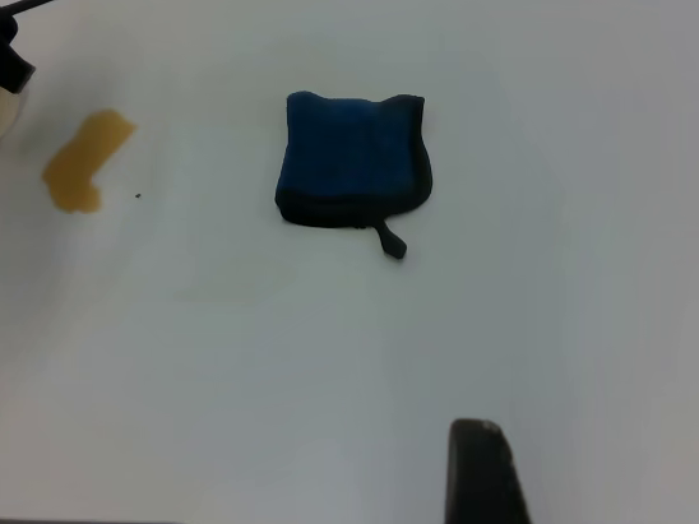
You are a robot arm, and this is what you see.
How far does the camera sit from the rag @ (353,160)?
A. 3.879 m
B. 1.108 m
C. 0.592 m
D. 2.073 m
C
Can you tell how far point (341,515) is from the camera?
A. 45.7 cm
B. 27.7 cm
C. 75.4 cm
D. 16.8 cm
A
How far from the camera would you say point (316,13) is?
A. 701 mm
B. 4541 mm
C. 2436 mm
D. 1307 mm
A
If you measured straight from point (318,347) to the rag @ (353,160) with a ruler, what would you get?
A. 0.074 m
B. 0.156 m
B
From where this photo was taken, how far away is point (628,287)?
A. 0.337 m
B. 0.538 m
B
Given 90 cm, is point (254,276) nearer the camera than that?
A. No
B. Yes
B
